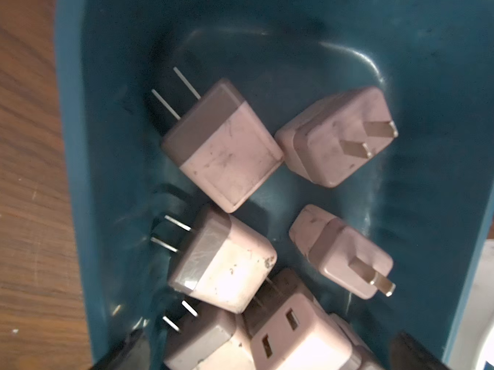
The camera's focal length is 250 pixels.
Compared with the fingertips, the dark blue tub located at (74, 148) sits off to the side by 48 mm to the left.
From the hand camera's perspective, the dark blue tub located at (74, 148) is offset from the gripper centerline by 68 mm up.
